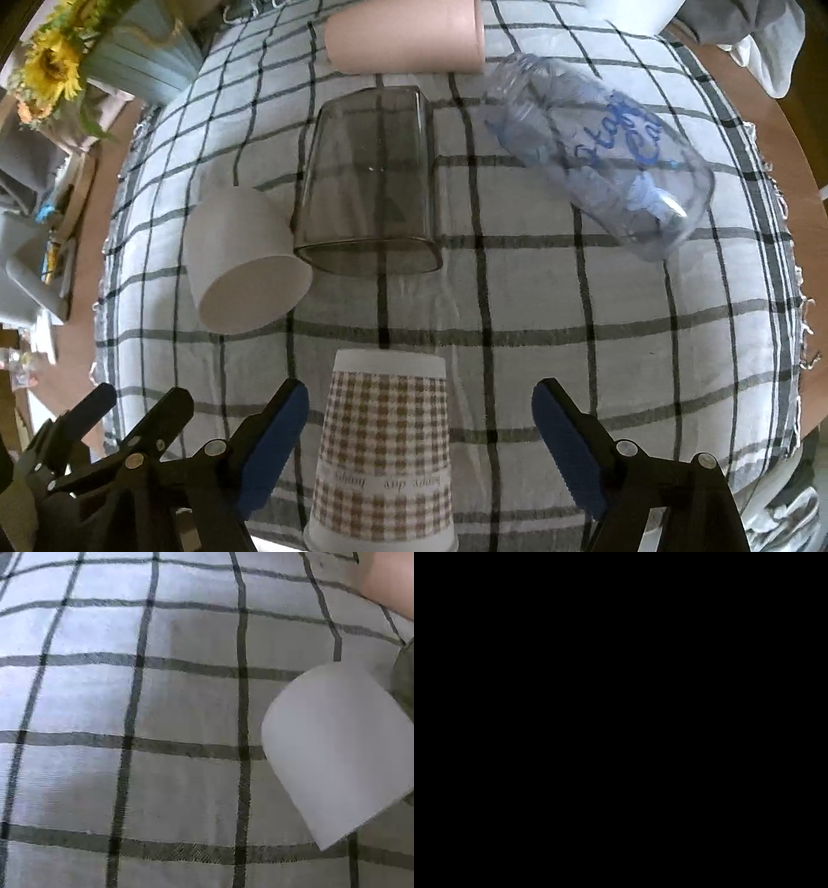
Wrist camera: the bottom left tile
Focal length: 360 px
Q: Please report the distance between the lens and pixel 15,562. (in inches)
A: The distance between the lens and pixel 15,562 is 10.6 in.
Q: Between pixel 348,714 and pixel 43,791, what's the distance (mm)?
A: Measured point to point, pixel 348,714 and pixel 43,791 are 148 mm apart.
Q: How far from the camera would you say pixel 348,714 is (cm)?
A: From the viewpoint of this photo, pixel 348,714 is 13.4 cm away.
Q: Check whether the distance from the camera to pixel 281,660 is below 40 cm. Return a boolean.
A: true
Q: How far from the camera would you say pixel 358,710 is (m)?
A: Pixel 358,710 sits 0.135 m from the camera.
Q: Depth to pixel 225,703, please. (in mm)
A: From where the picture was taken, pixel 225,703 is about 202 mm away.
